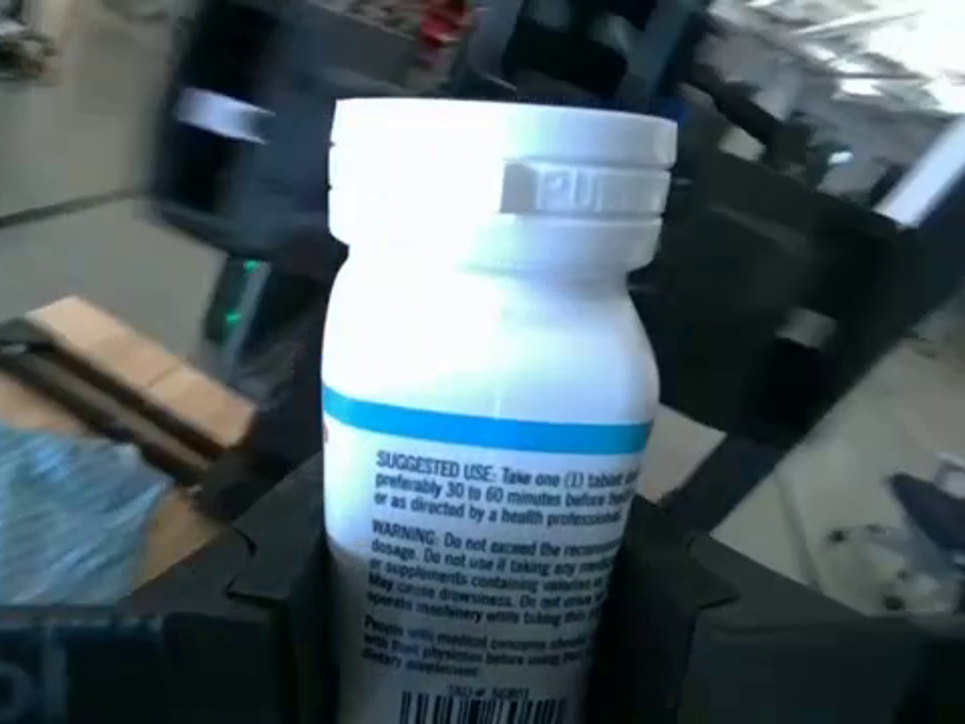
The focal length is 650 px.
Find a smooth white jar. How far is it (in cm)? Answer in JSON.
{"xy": [497, 198], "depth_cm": 6.0}
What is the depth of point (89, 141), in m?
3.41
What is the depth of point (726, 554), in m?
0.07
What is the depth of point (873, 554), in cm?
330.3
